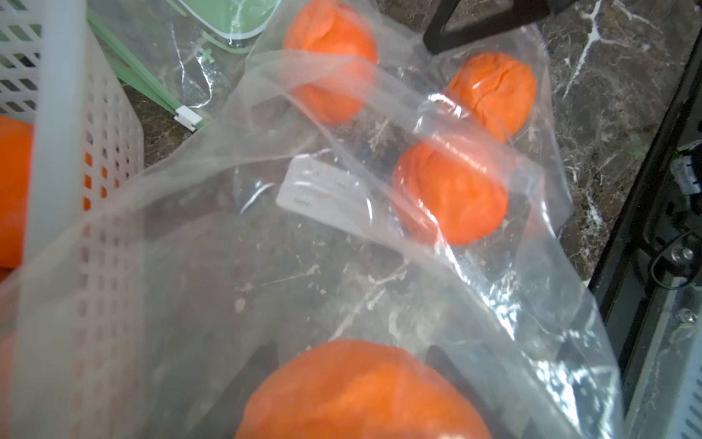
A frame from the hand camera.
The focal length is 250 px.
- Camera distance of the spot at <115, 113>?
- 14.4 centimeters
- For this image, is the spot at <608, 196> less than 20 centimeters away from the camera?
- no
- Measure the straight-line distance from the spot at <616, 100> to the spot at <589, 276>.
- 19.1 centimeters
- For this image, determine the depth of the spot at <589, 276>.
- 21.6 centimeters
- Which of the spot at <569, 265> and the spot at <616, 100> is at the greater distance from the camera?
- the spot at <616, 100>
- From this vantage point, how far off is the spot at <456, 412>?
- 6.4 centimeters
- How far from the camera would you say the spot at <578, 36> is?
- 27.8 centimeters
- How far is the spot at <578, 36> located from the spot at <608, 196>?
- 17.8 centimeters
